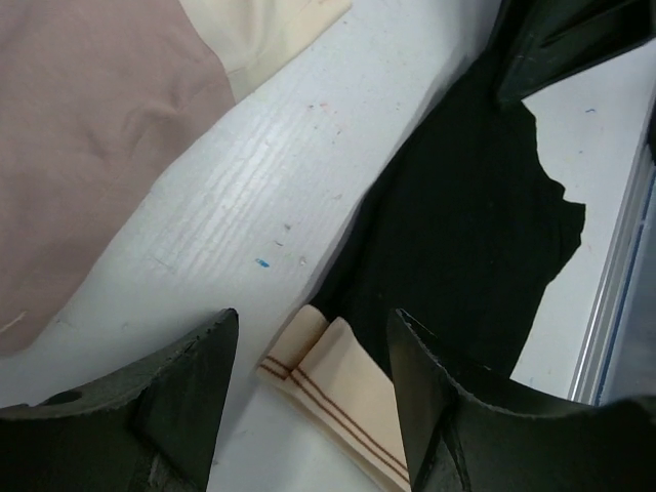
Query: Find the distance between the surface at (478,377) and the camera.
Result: 85 mm
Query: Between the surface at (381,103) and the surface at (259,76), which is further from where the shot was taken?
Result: the surface at (381,103)
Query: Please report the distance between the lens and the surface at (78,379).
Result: 119 mm
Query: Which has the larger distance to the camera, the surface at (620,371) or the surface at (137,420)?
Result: the surface at (620,371)
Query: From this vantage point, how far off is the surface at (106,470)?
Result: 60 mm
